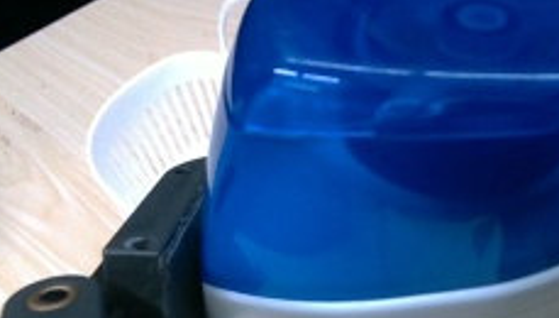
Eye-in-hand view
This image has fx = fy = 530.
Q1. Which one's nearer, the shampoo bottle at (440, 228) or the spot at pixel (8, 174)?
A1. shampoo bottle at (440, 228)

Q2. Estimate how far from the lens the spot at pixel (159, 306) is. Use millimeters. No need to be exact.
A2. 71

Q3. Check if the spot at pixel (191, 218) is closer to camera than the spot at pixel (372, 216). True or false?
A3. False

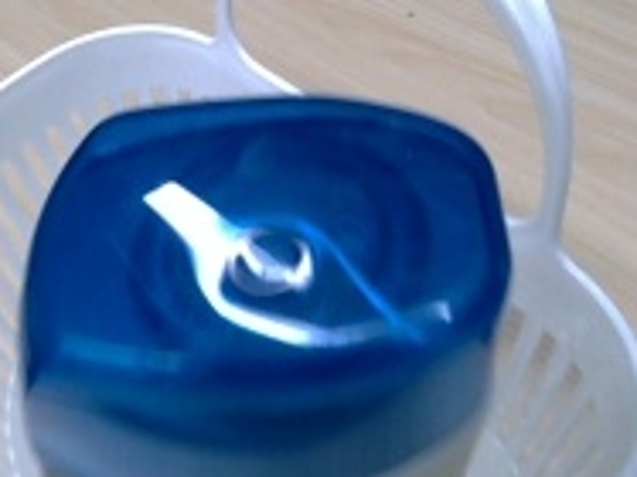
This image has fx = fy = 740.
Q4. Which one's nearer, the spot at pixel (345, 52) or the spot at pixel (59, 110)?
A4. spot at pixel (59, 110)

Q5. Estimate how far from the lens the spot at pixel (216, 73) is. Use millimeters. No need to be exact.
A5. 189

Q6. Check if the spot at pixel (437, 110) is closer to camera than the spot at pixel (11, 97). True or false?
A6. False

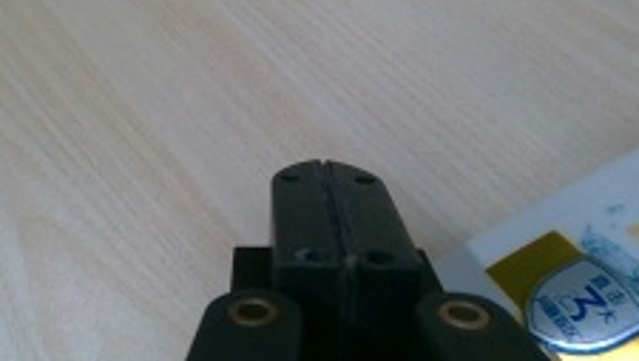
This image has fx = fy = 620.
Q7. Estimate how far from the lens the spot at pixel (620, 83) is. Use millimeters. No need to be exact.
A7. 138

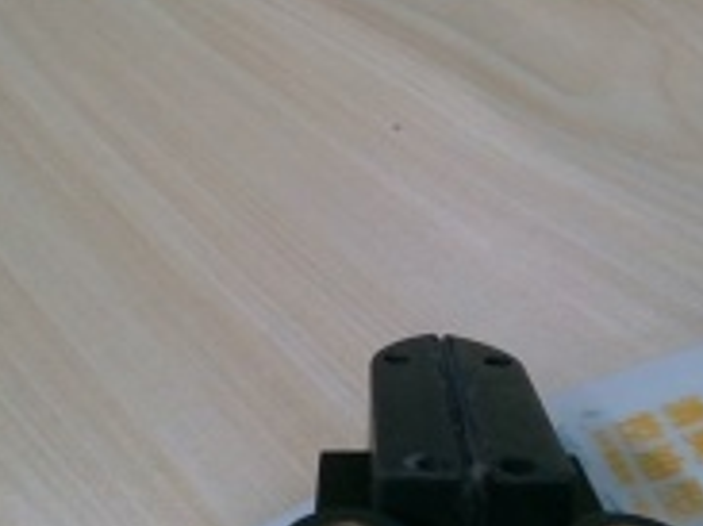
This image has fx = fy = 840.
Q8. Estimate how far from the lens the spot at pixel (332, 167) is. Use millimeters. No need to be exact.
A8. 206

